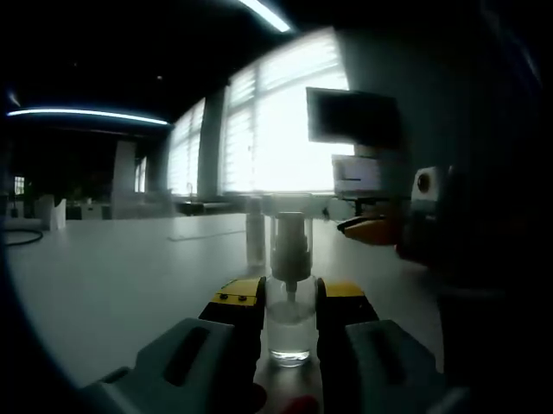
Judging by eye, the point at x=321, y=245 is 44.6 cm from the camera.
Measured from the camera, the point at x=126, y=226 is 59.8 cm away.
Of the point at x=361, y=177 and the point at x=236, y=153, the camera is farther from the point at x=236, y=153.
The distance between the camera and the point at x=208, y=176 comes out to 241.9 cm.
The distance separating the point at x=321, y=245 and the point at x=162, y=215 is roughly 101.1 cm.
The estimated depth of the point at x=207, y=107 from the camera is 253.7 cm.
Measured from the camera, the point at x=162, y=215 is 98.3 cm away.
